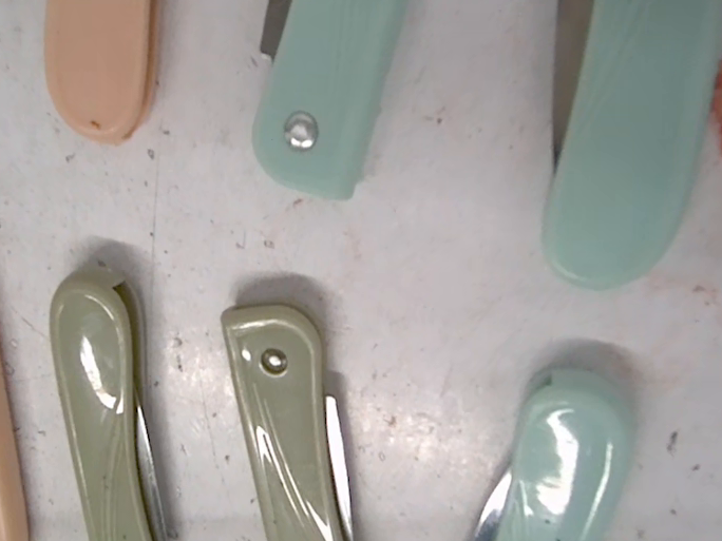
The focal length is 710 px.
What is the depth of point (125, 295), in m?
0.165
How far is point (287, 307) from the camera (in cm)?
15.2
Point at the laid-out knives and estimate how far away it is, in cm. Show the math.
Position in the image: (314, 488)
Endpoints: (260, 507), (339, 490)
Apparent size = sqrt((339 - 260)**2 + (507 - 490)**2) = 81 px
True size ~ 1.9 cm
Distance = focal length * true size / apparent size = 710 * 1.9 / 81 = 16.7 cm
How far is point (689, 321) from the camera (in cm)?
13.4
